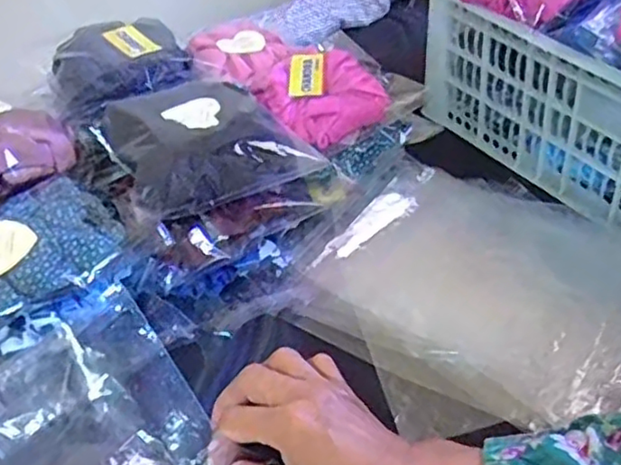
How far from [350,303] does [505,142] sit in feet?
0.798

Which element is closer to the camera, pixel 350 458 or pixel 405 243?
pixel 350 458

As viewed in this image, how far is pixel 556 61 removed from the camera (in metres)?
0.503

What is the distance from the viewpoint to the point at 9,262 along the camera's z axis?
0.441m

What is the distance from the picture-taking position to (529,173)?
601mm

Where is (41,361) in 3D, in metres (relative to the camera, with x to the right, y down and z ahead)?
(-0.163, 0.080, 0.410)

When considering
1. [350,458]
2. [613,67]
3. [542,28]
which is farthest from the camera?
[542,28]

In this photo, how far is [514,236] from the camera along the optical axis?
52.3 centimetres

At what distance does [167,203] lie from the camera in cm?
46.5

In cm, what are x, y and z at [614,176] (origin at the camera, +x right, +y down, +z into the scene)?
(24.5, -4.5, 51.3)

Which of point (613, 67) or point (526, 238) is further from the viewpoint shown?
point (526, 238)

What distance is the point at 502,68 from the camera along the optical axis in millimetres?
571

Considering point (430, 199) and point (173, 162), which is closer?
point (173, 162)

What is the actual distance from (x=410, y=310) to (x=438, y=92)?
27.5 centimetres

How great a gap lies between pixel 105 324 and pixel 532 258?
322 mm

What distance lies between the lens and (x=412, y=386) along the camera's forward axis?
1.436ft

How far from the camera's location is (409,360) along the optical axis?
453mm

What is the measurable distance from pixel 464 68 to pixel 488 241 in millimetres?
187

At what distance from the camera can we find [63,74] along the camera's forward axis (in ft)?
1.819

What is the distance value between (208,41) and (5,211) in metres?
0.259

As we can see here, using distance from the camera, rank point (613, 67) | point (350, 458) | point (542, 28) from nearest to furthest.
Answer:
1. point (350, 458)
2. point (613, 67)
3. point (542, 28)

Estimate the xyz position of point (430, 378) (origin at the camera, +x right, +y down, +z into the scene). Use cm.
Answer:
(8.3, 10.1, 44.1)

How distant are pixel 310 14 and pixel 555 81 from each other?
363 millimetres
